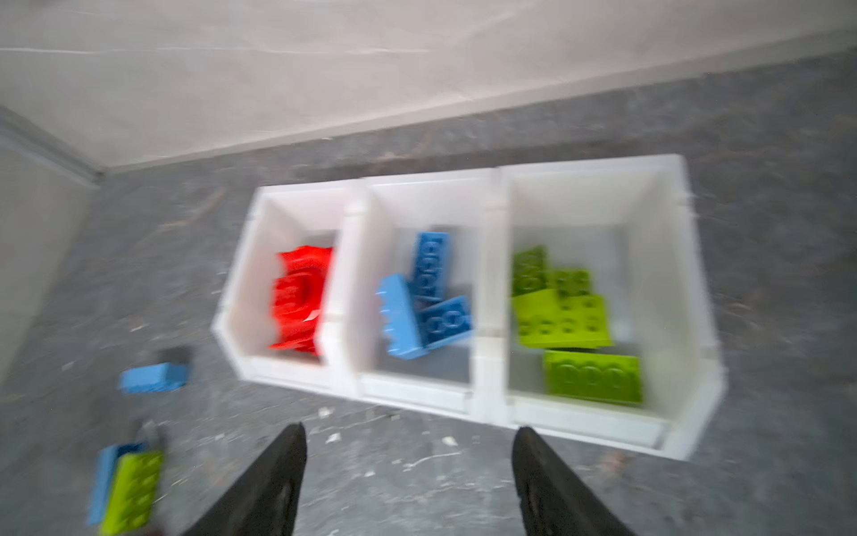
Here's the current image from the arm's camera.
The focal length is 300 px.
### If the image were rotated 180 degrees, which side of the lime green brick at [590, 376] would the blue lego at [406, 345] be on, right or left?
right

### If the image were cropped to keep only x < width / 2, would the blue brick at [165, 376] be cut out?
no

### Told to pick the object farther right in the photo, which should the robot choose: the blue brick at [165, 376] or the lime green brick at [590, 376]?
the lime green brick

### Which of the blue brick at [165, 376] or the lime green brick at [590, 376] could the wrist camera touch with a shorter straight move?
the lime green brick

